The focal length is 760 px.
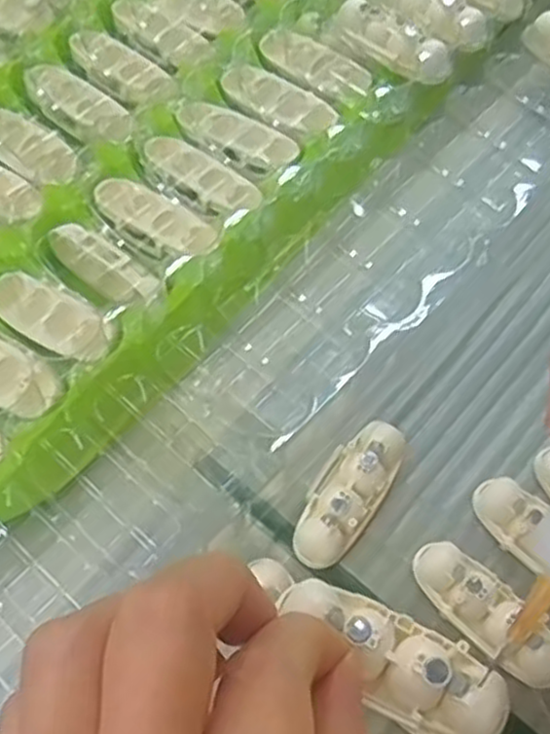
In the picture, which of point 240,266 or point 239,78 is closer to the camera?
point 240,266

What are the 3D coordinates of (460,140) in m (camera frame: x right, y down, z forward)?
(0.086, -0.104, 0.352)

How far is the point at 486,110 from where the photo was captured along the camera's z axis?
14.28 inches

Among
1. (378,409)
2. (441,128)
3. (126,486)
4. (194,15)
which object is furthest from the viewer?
(194,15)

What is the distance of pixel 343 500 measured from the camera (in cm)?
28.6

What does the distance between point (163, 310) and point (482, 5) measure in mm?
230

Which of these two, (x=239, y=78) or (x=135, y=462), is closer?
(x=135, y=462)

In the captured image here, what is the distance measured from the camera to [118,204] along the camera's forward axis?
346mm

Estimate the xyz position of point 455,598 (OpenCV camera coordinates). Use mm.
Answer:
(65, 84, 272)

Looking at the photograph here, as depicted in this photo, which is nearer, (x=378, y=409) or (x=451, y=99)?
(x=378, y=409)

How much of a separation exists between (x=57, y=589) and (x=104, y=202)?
171mm

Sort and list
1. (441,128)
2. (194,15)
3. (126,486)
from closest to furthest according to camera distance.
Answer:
(126,486) → (441,128) → (194,15)

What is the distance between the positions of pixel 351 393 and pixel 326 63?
0.595 ft

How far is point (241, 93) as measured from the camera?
0.383m

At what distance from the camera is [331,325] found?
308mm

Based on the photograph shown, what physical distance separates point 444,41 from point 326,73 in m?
0.059

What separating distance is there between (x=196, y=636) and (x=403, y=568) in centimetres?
16.4

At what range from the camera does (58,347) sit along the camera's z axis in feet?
1.036

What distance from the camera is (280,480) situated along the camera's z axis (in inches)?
11.84

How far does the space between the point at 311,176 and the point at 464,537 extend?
0.562 feet

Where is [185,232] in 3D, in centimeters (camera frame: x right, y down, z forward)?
(-3.9, -5.9, 33.9)

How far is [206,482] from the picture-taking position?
0.294 metres

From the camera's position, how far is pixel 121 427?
0.288 m
